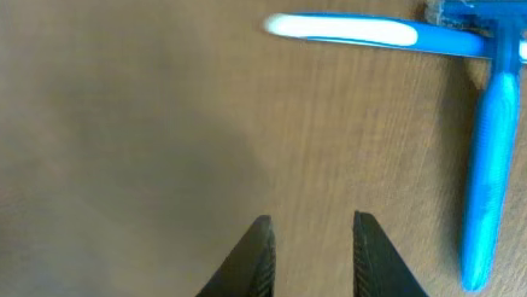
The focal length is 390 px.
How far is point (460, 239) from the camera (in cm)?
16.1
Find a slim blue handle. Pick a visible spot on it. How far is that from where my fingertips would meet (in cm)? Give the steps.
Where the fingertips would meet: at (303, 236), depth ≈ 9.5 cm
Slim blue handle: at (493, 130), depth ≈ 12.8 cm
Ahead = object depth − fingertip depth = 12.8 − 9.5 = 3.3 cm
Right of the fingertips ≈ 6.2 cm
Down from the fingertips ≈ -2.2 cm
Straight-line distance = √(ahead² + right² + down²) = √(3.3² + 6.2² + (-2.2)²) = 7.4 cm
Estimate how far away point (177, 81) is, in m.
0.179
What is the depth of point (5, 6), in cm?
19.5
